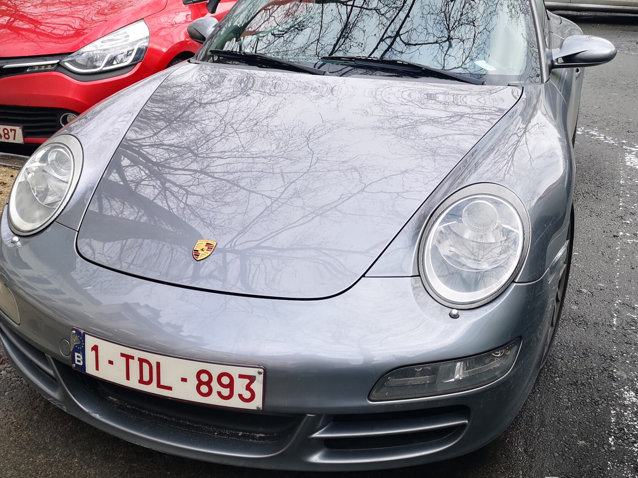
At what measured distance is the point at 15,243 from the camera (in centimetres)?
206

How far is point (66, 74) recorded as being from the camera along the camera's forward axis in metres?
4.20

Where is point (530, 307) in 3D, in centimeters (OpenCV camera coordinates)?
(55, 18, 187)

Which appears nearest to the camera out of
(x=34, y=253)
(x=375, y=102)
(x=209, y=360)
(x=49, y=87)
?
(x=209, y=360)

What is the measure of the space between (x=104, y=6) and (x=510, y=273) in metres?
3.77

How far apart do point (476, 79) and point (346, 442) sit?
151 cm

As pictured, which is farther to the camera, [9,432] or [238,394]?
[9,432]

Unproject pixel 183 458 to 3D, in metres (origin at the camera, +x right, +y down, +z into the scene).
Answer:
(-0.40, 0.65, 2.13)

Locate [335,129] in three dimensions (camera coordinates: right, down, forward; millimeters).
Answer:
(54, -360, 2337)

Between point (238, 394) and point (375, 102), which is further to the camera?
point (375, 102)

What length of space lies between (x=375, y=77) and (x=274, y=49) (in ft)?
1.59

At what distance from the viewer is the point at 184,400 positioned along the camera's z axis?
173 centimetres

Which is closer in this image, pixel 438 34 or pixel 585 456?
pixel 585 456

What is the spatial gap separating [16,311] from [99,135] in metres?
0.70

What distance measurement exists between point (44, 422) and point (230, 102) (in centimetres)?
125

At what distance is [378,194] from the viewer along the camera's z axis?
2038mm

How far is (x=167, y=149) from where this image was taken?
2289 mm

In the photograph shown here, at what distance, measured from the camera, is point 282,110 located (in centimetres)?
247

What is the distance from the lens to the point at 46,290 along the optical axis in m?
1.88

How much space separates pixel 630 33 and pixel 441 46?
9486 millimetres

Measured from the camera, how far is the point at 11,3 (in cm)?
478

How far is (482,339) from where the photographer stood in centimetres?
176

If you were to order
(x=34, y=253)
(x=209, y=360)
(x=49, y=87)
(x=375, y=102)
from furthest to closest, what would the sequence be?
(x=49, y=87)
(x=375, y=102)
(x=34, y=253)
(x=209, y=360)
